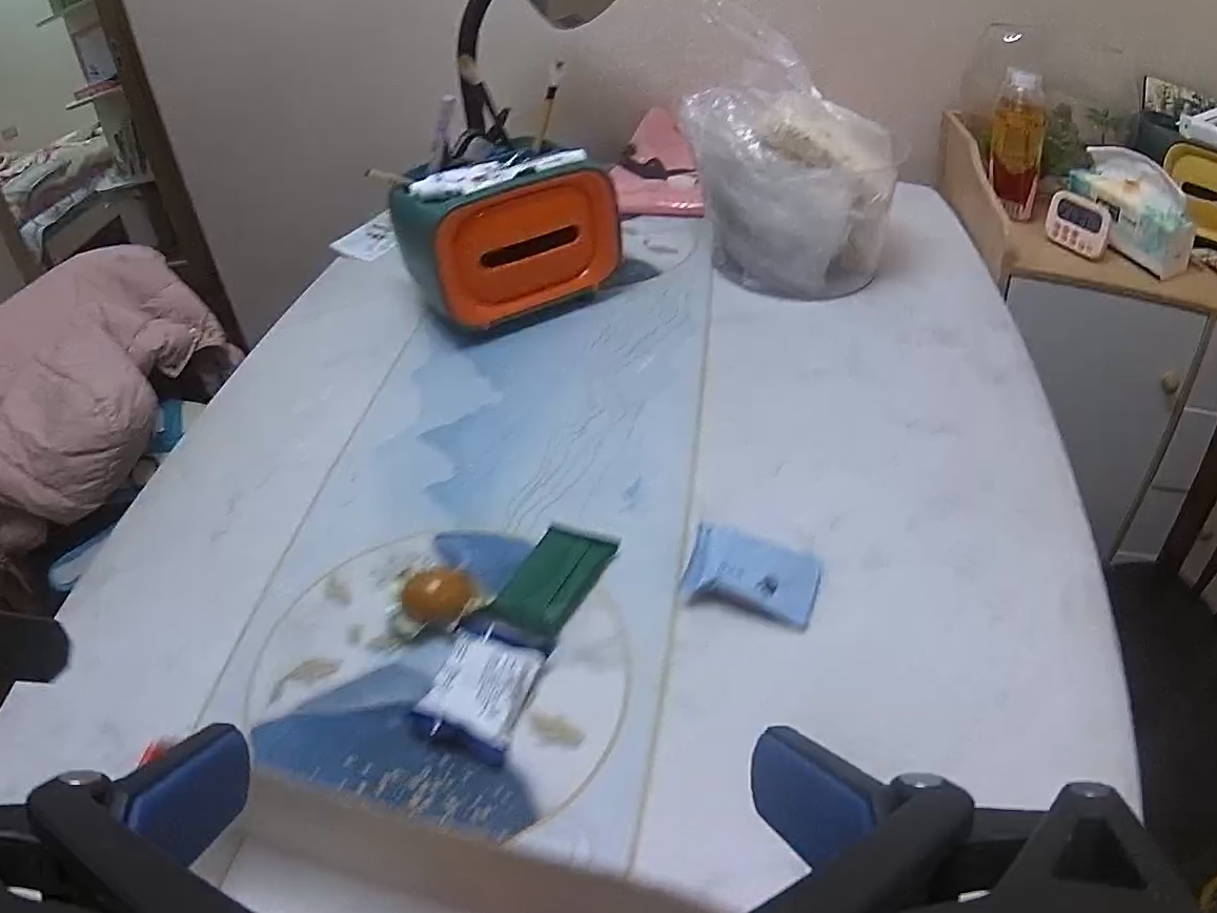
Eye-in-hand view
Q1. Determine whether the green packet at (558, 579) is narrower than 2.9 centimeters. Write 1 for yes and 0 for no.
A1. 0

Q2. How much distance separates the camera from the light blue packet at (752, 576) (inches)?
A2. 19 inches

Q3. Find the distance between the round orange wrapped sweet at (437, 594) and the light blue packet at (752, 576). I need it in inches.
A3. 8 inches

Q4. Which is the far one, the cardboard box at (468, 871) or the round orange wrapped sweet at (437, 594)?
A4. the round orange wrapped sweet

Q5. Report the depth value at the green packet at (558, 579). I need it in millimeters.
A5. 509 millimeters

